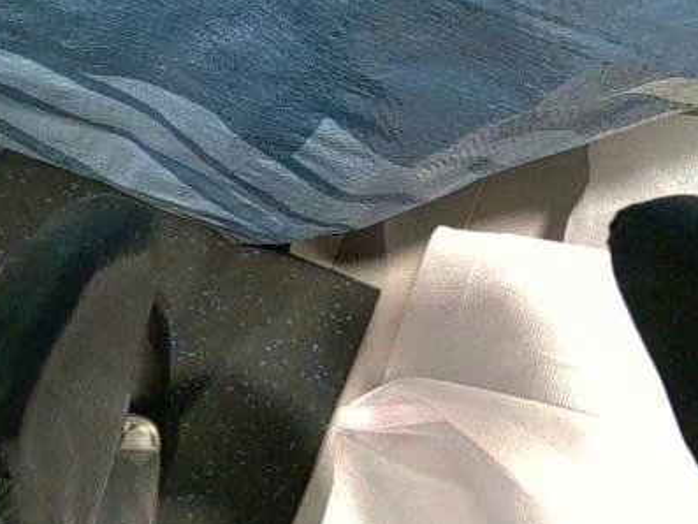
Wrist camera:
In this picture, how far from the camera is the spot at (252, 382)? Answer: It's roughly 658 millimeters from the lens.
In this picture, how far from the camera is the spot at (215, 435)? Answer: It's roughly 666 millimeters from the lens.
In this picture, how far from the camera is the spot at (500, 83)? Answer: It's roughly 175 millimeters from the lens.
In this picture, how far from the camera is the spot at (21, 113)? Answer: It's roughly 264 millimeters from the lens.
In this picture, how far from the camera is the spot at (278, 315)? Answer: It's roughly 644 millimeters from the lens.
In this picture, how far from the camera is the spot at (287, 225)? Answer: It's roughly 358 millimeters from the lens.
